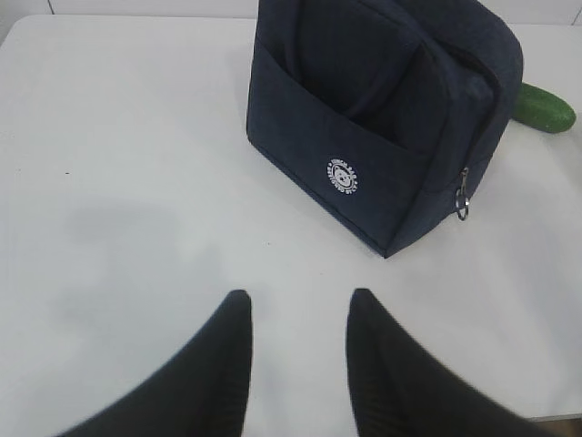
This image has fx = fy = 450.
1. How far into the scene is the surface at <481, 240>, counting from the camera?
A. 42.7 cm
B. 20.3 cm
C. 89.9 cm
A. 42.7 cm
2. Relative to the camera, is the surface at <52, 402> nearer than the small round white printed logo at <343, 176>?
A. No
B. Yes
B. Yes
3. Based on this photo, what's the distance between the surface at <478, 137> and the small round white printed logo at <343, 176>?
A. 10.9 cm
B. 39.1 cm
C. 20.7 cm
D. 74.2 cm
A. 10.9 cm
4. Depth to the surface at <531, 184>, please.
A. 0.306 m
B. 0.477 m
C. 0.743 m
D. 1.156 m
B. 0.477 m
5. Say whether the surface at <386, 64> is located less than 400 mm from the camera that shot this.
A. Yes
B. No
A. Yes
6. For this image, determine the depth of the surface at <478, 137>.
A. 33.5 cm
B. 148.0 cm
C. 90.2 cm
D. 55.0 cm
A. 33.5 cm
